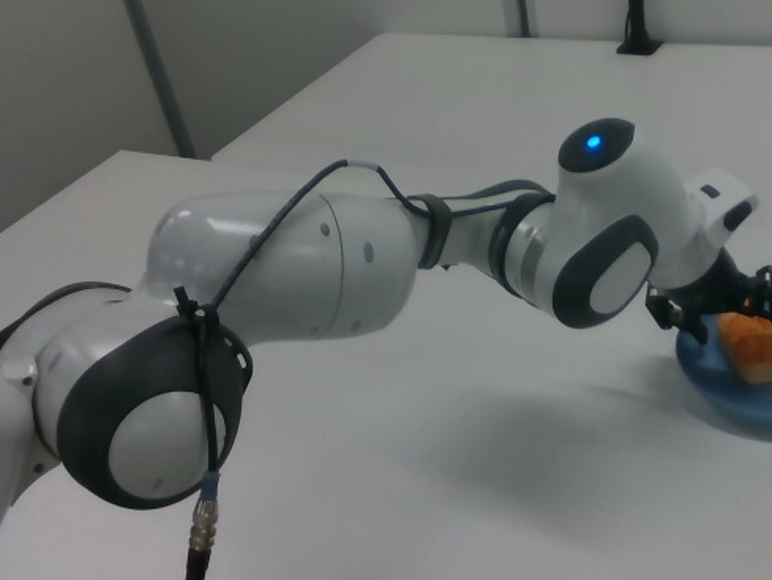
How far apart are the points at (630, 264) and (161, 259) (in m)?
0.383
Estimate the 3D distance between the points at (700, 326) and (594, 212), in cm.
31.2
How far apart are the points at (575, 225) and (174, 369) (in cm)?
36.4
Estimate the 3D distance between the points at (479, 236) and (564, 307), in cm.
11.4
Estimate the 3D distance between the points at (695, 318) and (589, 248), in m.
0.249
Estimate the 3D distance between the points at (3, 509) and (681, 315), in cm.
67.9
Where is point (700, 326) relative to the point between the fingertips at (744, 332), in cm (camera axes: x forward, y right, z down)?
1.4, -4.5, -0.6
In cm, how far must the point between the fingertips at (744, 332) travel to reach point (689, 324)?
6.6
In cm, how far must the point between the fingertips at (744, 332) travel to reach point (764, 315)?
6.8
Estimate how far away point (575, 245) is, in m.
0.805
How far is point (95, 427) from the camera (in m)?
0.540
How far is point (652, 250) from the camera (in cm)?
83.2
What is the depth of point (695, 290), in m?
0.920
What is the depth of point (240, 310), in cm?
62.7
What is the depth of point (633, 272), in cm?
82.2
